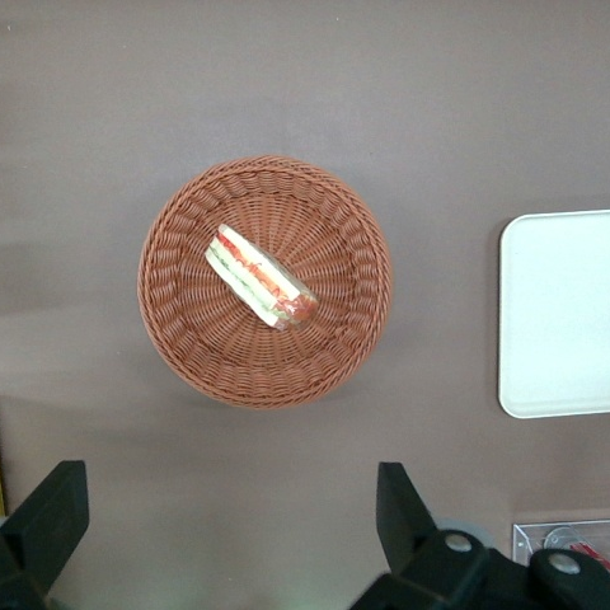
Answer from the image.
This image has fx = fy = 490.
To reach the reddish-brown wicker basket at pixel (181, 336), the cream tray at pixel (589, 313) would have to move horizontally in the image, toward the left.
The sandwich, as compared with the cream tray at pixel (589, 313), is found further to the left in the image.
